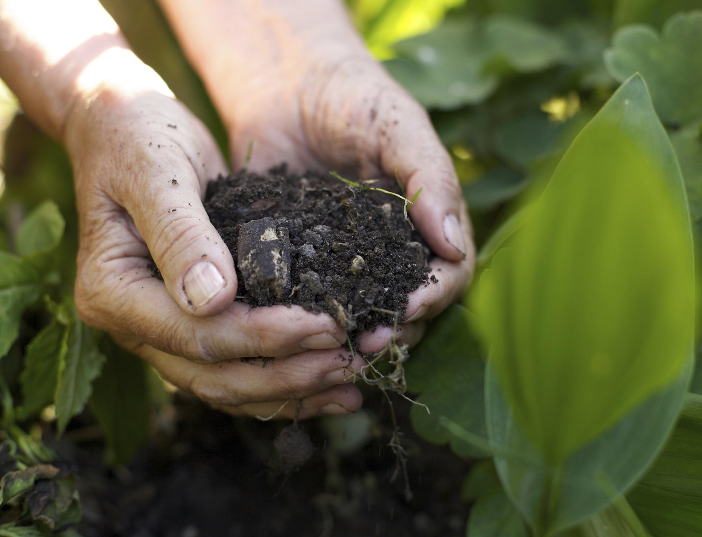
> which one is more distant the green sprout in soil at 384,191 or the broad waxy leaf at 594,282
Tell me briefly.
The green sprout in soil is farther.
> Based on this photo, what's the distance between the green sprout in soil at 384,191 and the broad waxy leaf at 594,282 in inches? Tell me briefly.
They're about 4.7 in apart.
